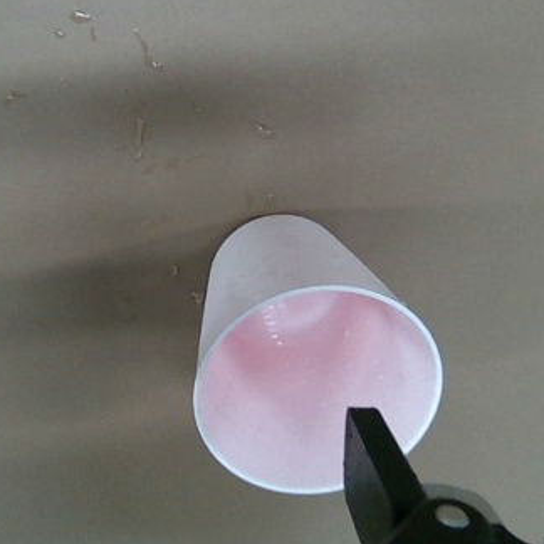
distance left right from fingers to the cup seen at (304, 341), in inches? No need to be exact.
Just about 2 inches right.
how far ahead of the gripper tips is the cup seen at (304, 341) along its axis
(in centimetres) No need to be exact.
About 10 centimetres.
